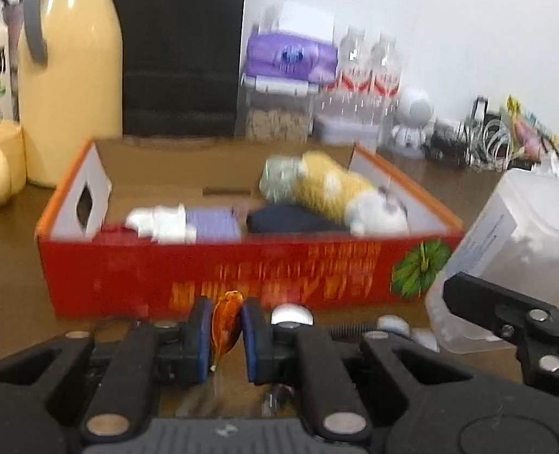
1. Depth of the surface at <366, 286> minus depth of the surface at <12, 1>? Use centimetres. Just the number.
-12.3
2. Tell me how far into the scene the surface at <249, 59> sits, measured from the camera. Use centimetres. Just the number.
55.8
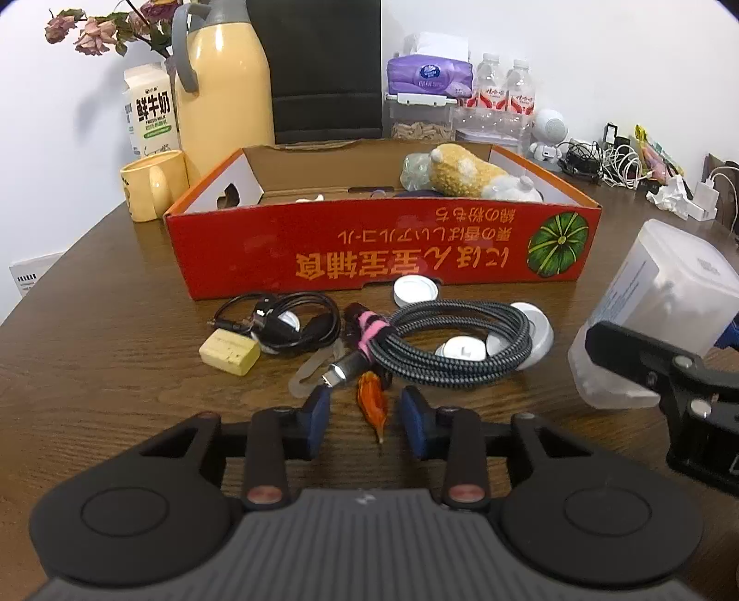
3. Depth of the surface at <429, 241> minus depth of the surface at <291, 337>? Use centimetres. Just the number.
4.0
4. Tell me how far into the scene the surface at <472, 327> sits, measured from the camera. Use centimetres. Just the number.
20.9
